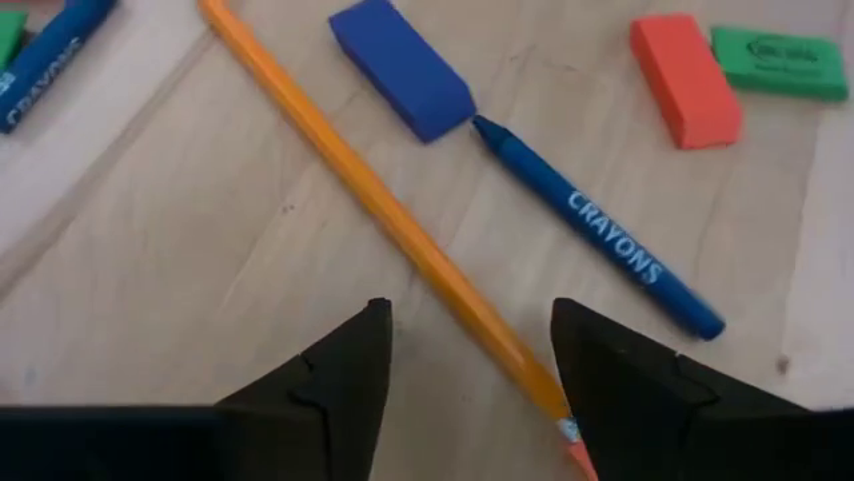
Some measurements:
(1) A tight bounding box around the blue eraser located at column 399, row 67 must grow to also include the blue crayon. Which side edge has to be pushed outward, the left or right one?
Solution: right
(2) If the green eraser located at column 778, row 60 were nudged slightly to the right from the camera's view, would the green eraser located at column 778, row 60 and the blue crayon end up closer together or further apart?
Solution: further apart
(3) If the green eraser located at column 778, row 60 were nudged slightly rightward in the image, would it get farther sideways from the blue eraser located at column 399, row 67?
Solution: yes
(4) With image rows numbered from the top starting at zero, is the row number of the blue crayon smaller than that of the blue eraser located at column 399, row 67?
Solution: no
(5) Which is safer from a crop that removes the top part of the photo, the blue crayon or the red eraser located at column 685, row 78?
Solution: the blue crayon
